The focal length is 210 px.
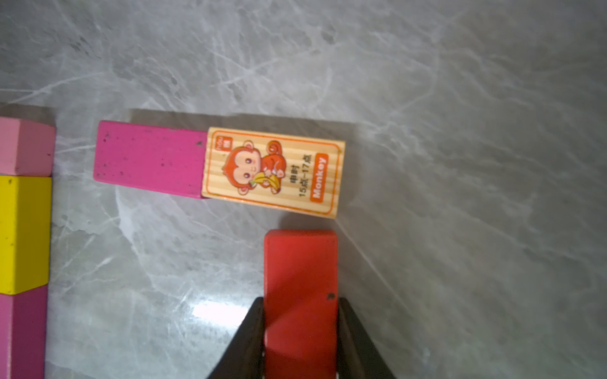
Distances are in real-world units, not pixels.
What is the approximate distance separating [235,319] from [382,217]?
0.086 m

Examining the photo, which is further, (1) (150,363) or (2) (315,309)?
(1) (150,363)

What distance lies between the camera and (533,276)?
85mm

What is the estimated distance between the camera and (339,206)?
9.9 centimetres

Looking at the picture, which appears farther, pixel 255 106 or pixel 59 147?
pixel 59 147

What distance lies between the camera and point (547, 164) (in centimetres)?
8.4

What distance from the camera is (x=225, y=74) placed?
0.109 metres

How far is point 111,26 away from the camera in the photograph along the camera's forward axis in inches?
4.76

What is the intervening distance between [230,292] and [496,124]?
139 millimetres

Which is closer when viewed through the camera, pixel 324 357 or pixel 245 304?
pixel 324 357

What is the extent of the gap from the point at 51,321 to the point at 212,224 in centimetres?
12.2

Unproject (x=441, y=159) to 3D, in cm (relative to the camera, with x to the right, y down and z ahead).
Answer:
(6.0, -1.2, 9.1)

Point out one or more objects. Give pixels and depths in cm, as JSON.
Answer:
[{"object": "magenta block", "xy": [148, 159], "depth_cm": 9.9}, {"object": "red block", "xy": [301, 262], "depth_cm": 8.5}, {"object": "monkey-printed wooden block", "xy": [272, 171], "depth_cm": 8.9}]

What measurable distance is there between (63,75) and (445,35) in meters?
0.207

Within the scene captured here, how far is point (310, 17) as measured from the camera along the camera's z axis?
0.101 m

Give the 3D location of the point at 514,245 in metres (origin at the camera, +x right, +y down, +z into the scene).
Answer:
(0.087, 0.021, 0.087)

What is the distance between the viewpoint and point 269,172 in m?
0.089

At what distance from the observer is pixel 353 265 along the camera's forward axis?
0.320 ft
